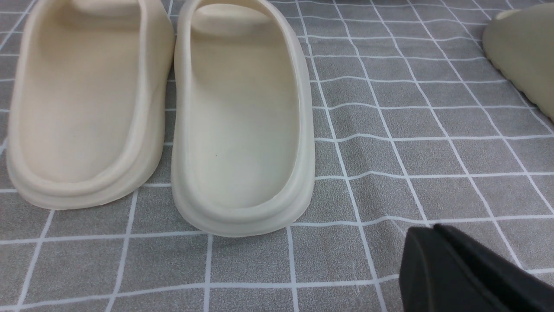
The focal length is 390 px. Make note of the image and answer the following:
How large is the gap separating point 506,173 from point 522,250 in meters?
0.07

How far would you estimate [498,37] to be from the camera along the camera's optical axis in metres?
0.40

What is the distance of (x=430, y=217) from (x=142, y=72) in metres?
0.22

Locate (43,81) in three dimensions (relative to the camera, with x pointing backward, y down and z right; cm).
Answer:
(-28.9, -5.9, -17.3)

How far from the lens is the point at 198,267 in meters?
0.22

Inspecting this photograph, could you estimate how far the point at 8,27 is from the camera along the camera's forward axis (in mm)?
389

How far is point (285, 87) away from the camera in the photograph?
0.30 metres

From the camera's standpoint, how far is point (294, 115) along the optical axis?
0.893 ft

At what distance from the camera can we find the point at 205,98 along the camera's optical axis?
292mm

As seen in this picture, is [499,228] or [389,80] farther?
[389,80]

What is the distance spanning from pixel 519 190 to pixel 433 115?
0.292 feet

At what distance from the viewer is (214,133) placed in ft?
0.89

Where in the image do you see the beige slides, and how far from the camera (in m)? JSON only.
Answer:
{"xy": [160, 108], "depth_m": 0.285}

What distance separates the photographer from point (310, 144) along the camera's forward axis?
25.7 cm

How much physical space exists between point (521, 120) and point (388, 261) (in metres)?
0.21

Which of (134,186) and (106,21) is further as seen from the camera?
(106,21)

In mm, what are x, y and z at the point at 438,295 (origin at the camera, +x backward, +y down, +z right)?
(-85, 29, 34)
